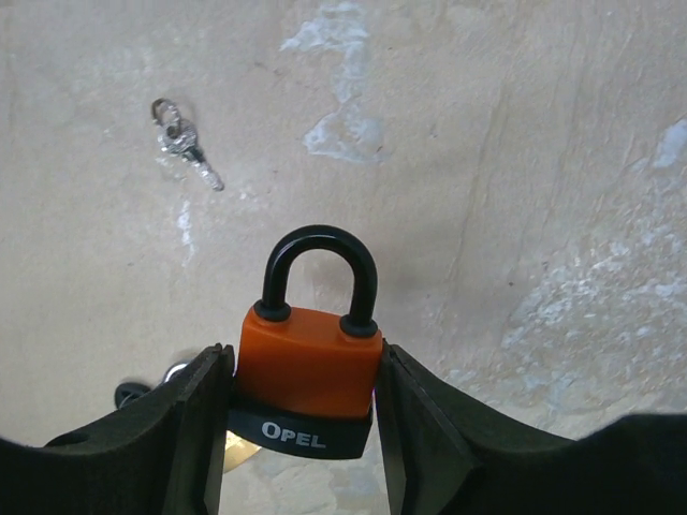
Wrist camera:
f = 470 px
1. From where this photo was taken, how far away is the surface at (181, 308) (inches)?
8.5
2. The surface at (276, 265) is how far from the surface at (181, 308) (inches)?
4.2
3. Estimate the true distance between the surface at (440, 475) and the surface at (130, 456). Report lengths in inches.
1.8
